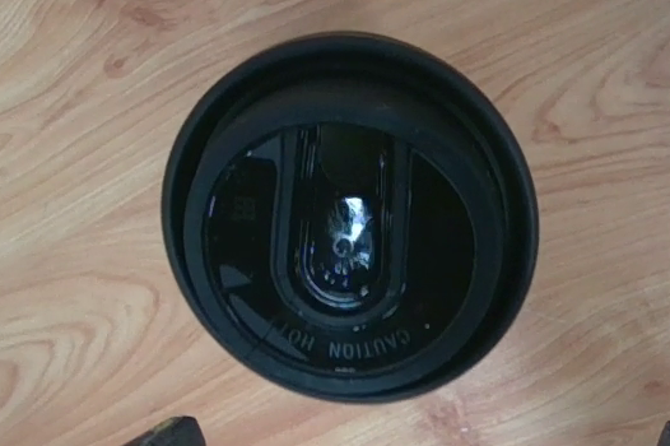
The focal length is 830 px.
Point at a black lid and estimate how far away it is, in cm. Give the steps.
Pixel: (350, 190)
Endpoints: (163, 217), (536, 217)
Size in the image = 536 - 163 = 373 px
Real size: about 8.7 cm
Depth = focal length * real size / size in the image = 830 * 8.7 / 373 = 19.4 cm
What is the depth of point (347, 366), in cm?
19.7
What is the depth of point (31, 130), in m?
0.287
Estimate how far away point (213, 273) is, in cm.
19.1
